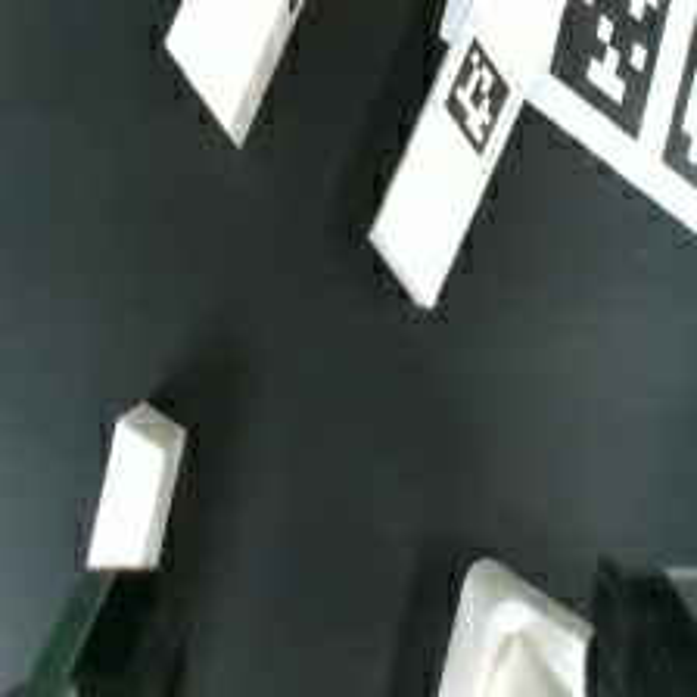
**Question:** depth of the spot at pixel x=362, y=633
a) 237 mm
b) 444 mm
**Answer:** a)

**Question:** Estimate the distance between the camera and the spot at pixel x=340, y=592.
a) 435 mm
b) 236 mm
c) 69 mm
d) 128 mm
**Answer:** b)

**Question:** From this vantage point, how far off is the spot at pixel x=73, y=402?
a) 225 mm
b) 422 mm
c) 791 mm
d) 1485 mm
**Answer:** a)

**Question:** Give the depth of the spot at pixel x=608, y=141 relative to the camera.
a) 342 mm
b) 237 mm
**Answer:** b)

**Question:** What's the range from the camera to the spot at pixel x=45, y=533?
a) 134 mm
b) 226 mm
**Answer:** b)

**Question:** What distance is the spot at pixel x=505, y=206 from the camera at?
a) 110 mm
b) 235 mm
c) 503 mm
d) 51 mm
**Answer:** b)

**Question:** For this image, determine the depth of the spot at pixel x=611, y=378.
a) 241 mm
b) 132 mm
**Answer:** a)

